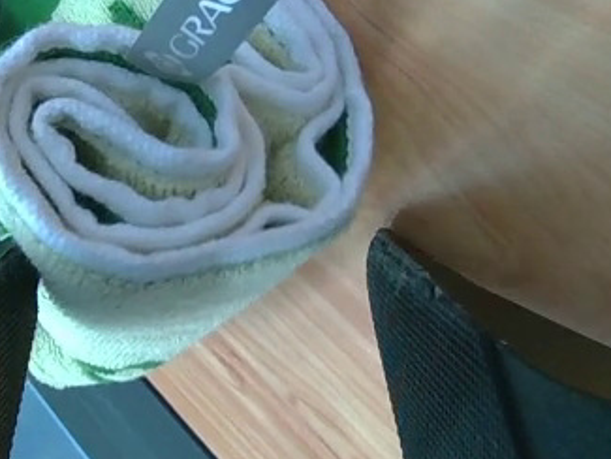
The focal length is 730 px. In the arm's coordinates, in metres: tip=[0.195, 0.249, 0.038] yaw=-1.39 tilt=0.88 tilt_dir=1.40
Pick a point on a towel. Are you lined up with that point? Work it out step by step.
Towel: at (162, 200)
Where the gripper would land if it went straight down: (204, 254)
Offset right in the picture ≈ 0.005 m (measured in the arm's xy plane; from this camera angle, the point appears left of the landing spot)
Offset up in the picture ≈ 0.024 m
Picture right, in the arm's axes = (cos(yaw), sin(yaw)) = (cos(-1.39), sin(-1.39)) = (0.180, -0.984)
Picture up, in the arm's axes = (-sin(yaw), cos(yaw)) = (0.984, 0.180)
Move = offset right × picture right + offset up × picture up = 0.005 × (0.180, -0.984) + 0.024 × (0.984, 0.180) = (0.025, -0.001) m
Target = tip + move = (0.195, 0.249) + (0.025, -0.001) = (0.220, 0.248) m
Distance to move = √(0.025² + (-0.001)²) = 0.025 m
Lined up (within 0.02 m)? 0.025 ≥ 0.02, so no
